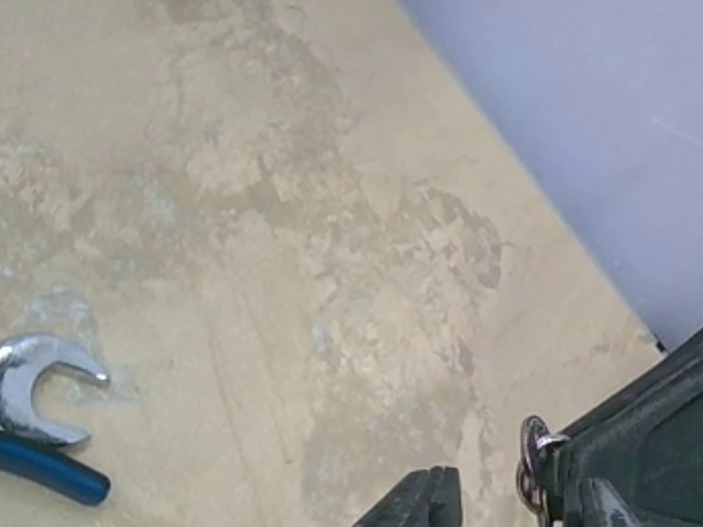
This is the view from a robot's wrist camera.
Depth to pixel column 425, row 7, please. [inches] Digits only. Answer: 27.4
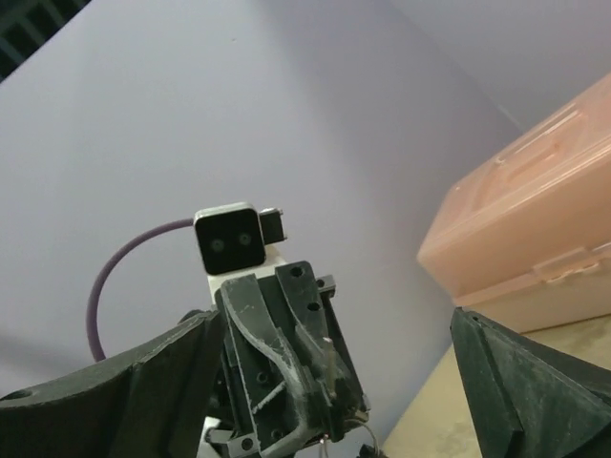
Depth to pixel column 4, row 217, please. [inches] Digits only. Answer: 28.8
